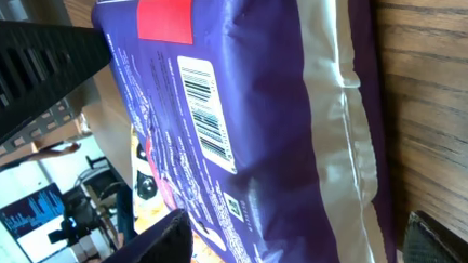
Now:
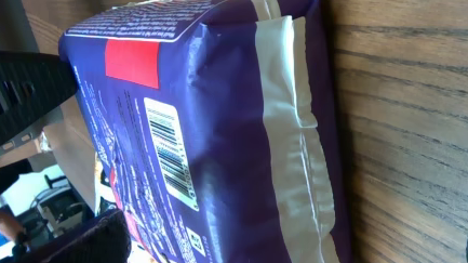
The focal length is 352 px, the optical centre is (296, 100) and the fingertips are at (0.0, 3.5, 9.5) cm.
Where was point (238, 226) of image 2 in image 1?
[277, 190]
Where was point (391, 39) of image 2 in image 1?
out of view
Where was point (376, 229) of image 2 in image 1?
[420, 199]
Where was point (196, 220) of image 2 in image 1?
[233, 184]
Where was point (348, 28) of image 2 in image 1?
out of view
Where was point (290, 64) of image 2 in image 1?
[332, 14]
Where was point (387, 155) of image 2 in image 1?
[435, 118]
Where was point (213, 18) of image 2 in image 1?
out of view
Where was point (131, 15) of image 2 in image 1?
out of view
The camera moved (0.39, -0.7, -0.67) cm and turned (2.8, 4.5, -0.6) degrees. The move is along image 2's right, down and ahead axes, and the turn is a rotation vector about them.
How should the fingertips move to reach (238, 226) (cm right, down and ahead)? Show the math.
Match in image 1: (277, 190)
Lens distortion: small
Corrected for the turn = (277, 190) rotated by (-2.8, -4.5, 0.6) degrees = (248, 209)
Disparity in y = 209 - 226 = -17 px
Pixels from centre = 209 - 100 = 109 px
Depth = (focal length · move down - pixels from centre · move ahead) / disparity = (352 · (-0.7) - 109 · (-0.67)) / (-17) = (-246.4 - (-73.03)) / (-17) = -173.37 / (-17) = 10.2 cm
Right of the camera = (x - centre x) · depth / focal length = (238 - 296) · 10.2 / 352 = -1.7 cm
Down from the camera = (y - centre y) · depth / focal length = (226 - 100) · 10.2 / 352 = 3.7 cm
From the fingertips = (right, down, depth) - fingertips = (-1.7, 3.7, 10.2) - (0.0, 3.5, 9.5) = (-1.7, 0.2, 0.7) cm
Is that point where the fingertips would close? maybe
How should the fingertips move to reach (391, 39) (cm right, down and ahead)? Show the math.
Match in image 1: out of view, so can't triangulate
Depth by eye ≈ 10.2 cm
Right of the camera = (x - centre x) · depth / focal length = (391 - 296) · 10.2 / 352 = 2.8 cm
Down from the camera = (y - centre y) · depth / focal length = (39 - 100) · 10.2 / 352 = -1.8 cm
From the fingertips = (right, down, depth) - fingertips = (2.8, -1.8, 10.2) - (0.0, 3.5, 9.5) = (2.8, -5.3, 0.7) cm
Is that point where the fingertips would close? no
